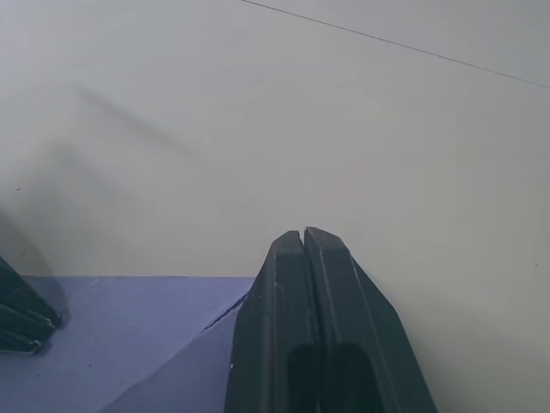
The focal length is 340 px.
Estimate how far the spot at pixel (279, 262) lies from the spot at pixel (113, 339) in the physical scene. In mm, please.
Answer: The segment joining the spot at pixel (113, 339) and the spot at pixel (279, 262) has a length of 52 millimeters.
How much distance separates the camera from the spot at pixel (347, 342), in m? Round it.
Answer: The range from the camera to the spot at pixel (347, 342) is 0.06 meters.
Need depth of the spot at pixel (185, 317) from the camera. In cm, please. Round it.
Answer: The distance between the lens and the spot at pixel (185, 317) is 9 centimeters.
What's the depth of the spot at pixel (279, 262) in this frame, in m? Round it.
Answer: The spot at pixel (279, 262) sits 0.07 meters from the camera.
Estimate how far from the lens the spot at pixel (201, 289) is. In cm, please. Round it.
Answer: The estimated depth of the spot at pixel (201, 289) from the camera is 9 centimeters.
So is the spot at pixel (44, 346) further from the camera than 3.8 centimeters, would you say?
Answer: yes
